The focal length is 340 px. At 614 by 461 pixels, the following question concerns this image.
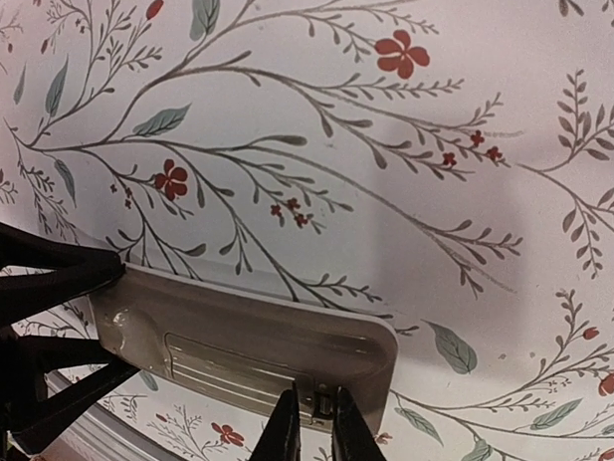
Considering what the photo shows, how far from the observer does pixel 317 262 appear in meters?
0.108

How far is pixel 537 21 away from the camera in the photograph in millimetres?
67

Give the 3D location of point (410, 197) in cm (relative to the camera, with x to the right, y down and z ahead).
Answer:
(2.9, -0.9, 9.3)

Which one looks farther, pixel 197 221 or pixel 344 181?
pixel 197 221

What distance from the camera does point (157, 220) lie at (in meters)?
0.124

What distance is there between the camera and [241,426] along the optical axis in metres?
0.148

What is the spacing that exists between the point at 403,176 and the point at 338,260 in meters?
0.033

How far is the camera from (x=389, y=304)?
0.344 feet

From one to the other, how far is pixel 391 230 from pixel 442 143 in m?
0.029

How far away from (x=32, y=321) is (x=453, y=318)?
0.930 feet

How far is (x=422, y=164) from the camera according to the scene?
0.090 meters

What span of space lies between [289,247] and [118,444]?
0.251 meters

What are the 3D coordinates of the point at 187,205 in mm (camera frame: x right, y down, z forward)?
(-43, -9, 117)

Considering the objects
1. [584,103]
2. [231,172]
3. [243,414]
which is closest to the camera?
[584,103]

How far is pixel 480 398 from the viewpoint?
0.105 m

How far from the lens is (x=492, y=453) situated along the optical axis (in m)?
0.111

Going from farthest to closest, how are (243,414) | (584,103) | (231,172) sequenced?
1. (243,414)
2. (231,172)
3. (584,103)

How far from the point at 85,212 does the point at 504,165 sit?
0.557 feet

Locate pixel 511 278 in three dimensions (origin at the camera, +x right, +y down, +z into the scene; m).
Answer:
(0.062, 0.015, 0.090)

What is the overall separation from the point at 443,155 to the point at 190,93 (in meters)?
0.083

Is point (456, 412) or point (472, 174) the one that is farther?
point (456, 412)

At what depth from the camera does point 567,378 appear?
0.092 metres
